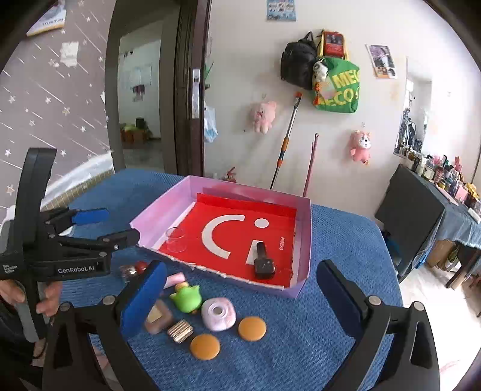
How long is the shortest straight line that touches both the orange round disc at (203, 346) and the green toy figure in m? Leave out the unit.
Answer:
0.040
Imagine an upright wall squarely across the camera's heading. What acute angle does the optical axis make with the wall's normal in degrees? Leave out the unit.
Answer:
31
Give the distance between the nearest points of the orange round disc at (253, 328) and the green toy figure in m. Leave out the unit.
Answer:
0.063
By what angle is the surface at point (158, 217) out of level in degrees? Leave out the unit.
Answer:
85
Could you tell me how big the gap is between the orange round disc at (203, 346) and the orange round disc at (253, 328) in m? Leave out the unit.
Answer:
0.031
